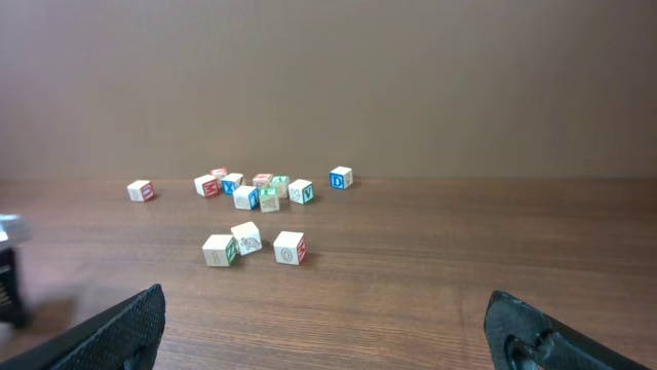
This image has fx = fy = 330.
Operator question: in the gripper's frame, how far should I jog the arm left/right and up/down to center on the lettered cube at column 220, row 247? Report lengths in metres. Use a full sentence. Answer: In gripper coordinates, pointing the fingers straight at the lettered cube at column 220, row 247 calls for a shift of 0.132 meters left and 0.171 meters down.
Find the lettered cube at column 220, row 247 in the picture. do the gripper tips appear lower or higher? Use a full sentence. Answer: In the picture, the gripper tips appear lower than the lettered cube at column 220, row 247.
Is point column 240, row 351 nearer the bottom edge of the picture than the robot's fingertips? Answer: Yes.
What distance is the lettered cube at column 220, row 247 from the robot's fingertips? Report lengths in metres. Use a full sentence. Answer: The lettered cube at column 220, row 247 lies roughly 0.346 meters from the fingertips.
